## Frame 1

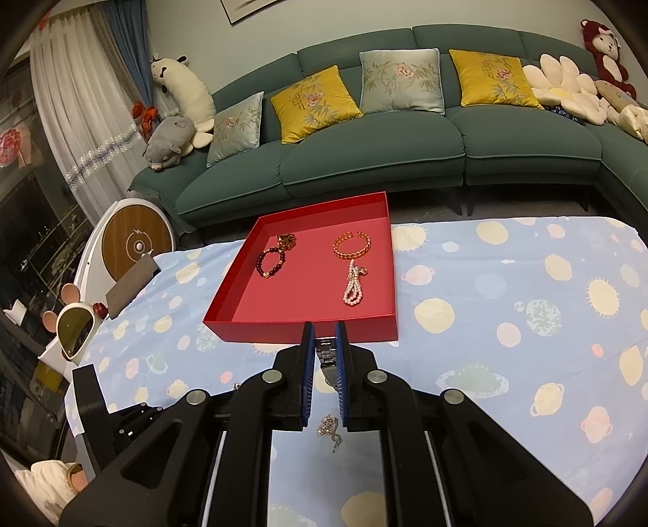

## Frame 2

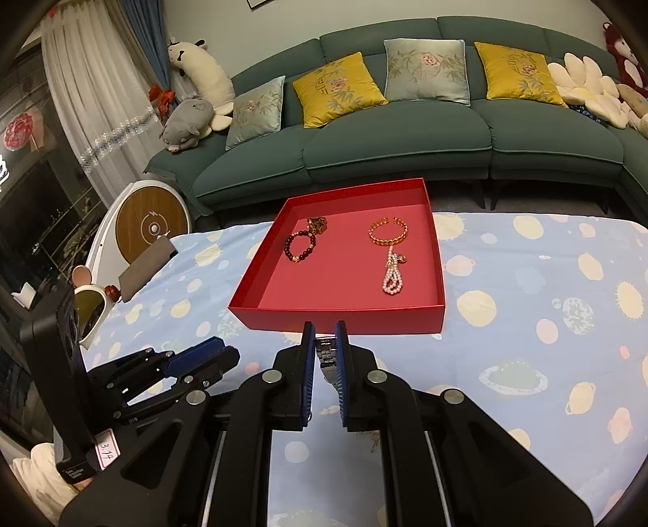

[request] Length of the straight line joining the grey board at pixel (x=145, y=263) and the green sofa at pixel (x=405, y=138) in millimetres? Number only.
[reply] 891
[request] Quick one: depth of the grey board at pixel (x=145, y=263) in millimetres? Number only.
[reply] 561
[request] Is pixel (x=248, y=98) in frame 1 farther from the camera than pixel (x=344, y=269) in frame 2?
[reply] Yes
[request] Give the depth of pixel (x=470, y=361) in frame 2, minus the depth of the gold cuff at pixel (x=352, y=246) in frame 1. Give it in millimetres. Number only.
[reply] -192
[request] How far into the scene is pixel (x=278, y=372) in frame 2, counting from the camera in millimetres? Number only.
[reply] 78
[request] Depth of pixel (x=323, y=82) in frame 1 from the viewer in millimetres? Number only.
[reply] 1051
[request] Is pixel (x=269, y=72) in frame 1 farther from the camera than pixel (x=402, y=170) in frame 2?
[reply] Yes
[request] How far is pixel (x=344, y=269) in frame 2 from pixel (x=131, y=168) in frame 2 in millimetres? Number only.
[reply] 1696
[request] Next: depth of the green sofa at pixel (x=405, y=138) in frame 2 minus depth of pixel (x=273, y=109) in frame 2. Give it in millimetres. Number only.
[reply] -419
